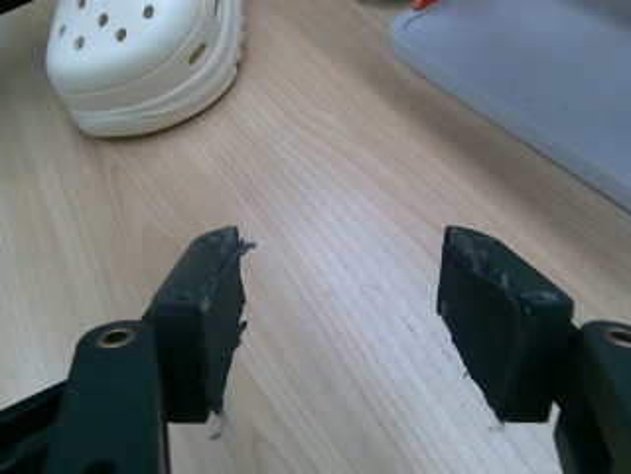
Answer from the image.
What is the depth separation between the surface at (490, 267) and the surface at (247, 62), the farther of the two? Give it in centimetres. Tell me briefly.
Around 22.3 cm deeper.

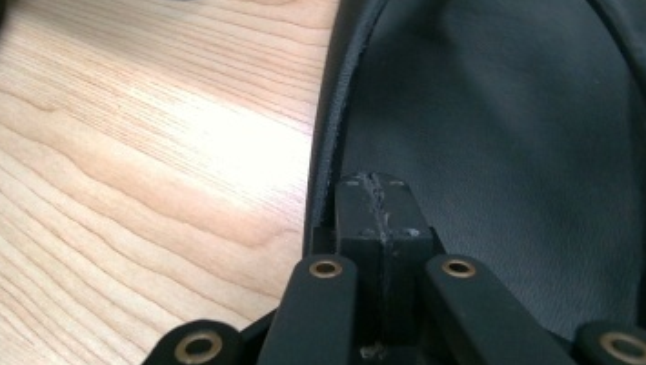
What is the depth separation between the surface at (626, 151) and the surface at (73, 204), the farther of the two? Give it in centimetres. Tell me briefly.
Around 5.5 cm deeper.

